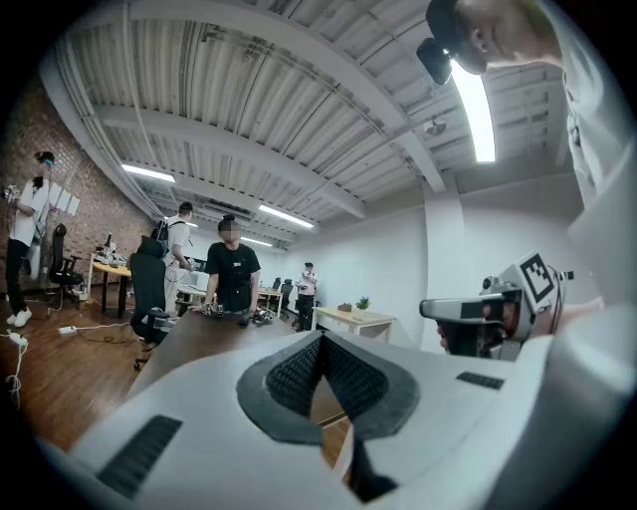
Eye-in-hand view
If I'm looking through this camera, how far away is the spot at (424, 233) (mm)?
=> The depth is 2070 millimeters.
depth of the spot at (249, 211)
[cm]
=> I'd say 425.1 centimeters.
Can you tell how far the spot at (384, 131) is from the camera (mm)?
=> I'd estimate 1462 millimeters.
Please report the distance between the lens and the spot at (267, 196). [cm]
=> 337.8 centimeters, roughly.
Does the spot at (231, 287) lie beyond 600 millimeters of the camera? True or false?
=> True
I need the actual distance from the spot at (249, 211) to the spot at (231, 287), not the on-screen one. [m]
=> I'd say 3.723 meters.
